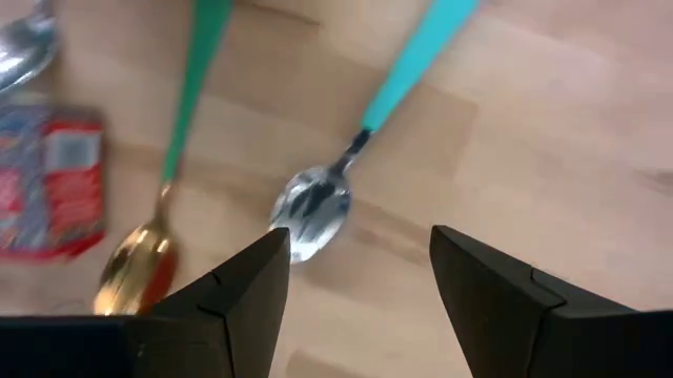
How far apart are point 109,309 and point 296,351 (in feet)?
0.35

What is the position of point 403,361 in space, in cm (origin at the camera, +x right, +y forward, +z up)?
(4.1, 20.8, -10.7)

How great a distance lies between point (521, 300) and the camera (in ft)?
0.22

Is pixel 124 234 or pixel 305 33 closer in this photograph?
pixel 305 33

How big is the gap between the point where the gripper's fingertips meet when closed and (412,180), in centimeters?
9.3

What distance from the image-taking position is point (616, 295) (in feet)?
0.63

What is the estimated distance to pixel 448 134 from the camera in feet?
0.62

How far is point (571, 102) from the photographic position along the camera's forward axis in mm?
181

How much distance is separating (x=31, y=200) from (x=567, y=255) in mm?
283

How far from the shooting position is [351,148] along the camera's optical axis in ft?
0.63

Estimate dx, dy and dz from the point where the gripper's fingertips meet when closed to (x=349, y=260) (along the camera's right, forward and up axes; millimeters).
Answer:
(-2, 93, -25)

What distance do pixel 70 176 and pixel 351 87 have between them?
0.512 ft

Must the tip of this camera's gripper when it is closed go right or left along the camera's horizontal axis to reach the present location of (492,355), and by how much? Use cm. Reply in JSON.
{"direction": "right", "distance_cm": 2.5}

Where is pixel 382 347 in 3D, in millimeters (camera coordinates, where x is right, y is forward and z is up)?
(28, 207, -98)

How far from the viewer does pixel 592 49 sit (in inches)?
6.96

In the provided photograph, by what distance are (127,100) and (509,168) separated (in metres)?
0.22

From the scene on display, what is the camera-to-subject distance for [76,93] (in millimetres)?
201

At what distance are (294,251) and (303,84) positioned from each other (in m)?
0.09

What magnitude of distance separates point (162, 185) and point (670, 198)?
0.939 ft

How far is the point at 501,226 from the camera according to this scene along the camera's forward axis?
193 mm

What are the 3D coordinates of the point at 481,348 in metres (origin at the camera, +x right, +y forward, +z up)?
(0.036, 0.085, -0.040)

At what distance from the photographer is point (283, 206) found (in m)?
0.19

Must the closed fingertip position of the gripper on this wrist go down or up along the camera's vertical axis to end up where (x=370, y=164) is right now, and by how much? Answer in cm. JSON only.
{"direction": "up", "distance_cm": 3.1}
